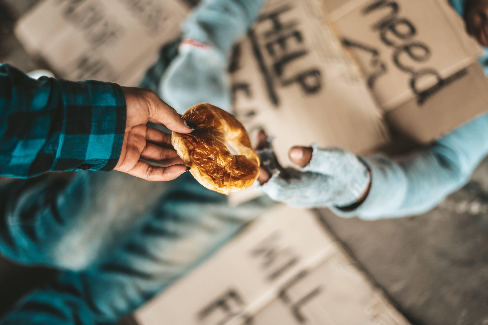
Euclidean the golden brown bread roll at pixel 216,151–the point at 110,108:
12 centimetres
the golden brown bread roll camera range:
33 centimetres
measured distance the point at 146,172 to the point at 86,88:
11 centimetres
depth reading for the point at 110,108:
31 centimetres
